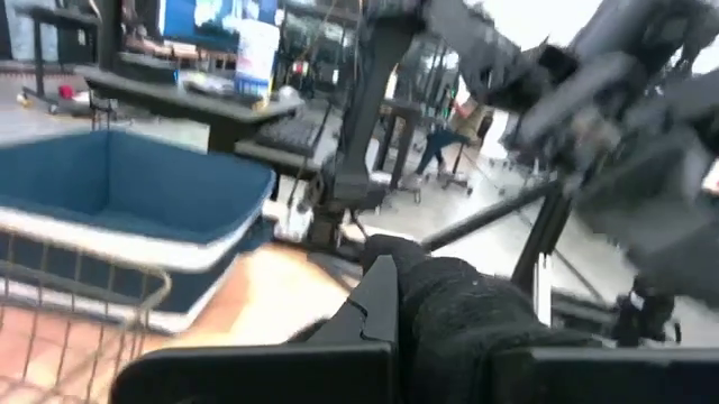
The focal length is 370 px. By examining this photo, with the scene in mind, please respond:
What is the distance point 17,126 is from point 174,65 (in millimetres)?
3332

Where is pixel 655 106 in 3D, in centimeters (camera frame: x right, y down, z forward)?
(17.7, -6.0, 21.7)

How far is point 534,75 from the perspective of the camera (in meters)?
0.286

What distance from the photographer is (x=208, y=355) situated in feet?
0.116

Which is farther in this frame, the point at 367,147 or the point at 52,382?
the point at 367,147

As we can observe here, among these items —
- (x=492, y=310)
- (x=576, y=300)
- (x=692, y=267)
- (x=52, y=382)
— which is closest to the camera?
(x=492, y=310)

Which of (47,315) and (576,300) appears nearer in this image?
(47,315)

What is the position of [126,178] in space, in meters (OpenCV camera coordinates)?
(-0.376, -0.042, 0.575)

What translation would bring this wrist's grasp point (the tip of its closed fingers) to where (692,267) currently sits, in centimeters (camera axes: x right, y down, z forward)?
(14.6, 1.0, 6.0)

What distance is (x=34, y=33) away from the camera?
382.8 cm

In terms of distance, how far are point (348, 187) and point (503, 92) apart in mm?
333

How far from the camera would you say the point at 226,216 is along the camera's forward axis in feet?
1.898

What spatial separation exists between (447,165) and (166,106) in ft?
13.590

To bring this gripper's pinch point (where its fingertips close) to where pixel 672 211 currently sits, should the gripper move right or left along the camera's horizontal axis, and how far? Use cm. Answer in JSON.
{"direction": "right", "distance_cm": 14.4}

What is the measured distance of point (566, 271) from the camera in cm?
321.8

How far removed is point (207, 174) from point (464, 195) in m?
4.103

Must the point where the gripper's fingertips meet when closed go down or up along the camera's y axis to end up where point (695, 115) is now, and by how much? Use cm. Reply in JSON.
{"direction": "up", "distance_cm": 7.1}

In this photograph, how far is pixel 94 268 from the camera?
327 millimetres

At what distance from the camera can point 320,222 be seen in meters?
0.626

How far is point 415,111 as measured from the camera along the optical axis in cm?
372.8

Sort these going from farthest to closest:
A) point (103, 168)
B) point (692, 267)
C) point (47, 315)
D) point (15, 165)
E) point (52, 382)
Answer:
1. point (103, 168)
2. point (15, 165)
3. point (47, 315)
4. point (52, 382)
5. point (692, 267)

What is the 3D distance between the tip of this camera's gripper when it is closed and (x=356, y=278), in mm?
488

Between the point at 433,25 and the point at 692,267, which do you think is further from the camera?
the point at 433,25

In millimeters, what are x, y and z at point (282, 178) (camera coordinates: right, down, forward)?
(-205, -68, 937)

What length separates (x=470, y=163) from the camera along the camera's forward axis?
5147mm

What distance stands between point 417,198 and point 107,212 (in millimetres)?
3409

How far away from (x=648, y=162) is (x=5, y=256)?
49.5 centimetres
